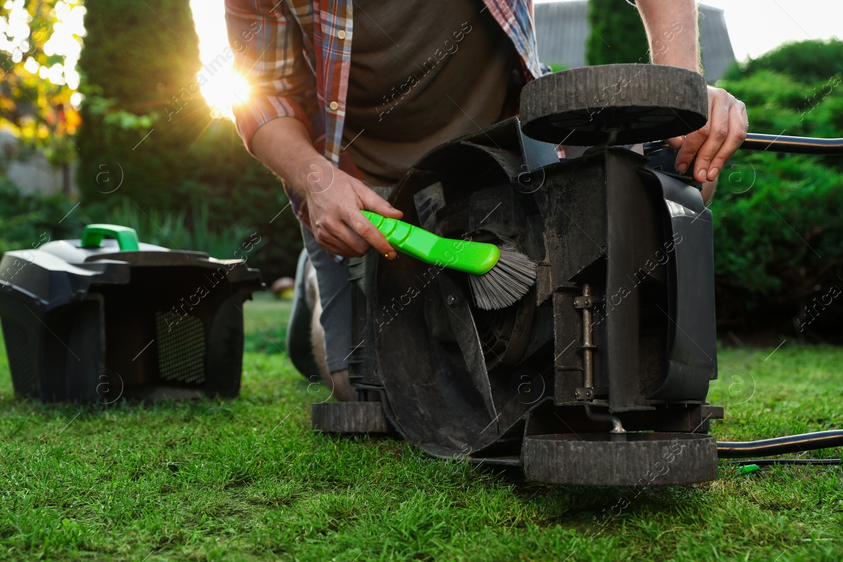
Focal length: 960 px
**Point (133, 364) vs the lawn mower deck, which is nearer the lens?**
the lawn mower deck

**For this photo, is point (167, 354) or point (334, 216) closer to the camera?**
point (334, 216)

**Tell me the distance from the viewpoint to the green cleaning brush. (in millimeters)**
967 millimetres

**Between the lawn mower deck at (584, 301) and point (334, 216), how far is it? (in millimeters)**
300 millimetres

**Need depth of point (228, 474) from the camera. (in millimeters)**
936 millimetres

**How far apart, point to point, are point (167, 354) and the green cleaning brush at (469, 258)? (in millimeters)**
615 millimetres

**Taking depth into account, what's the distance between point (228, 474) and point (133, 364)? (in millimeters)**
513 millimetres

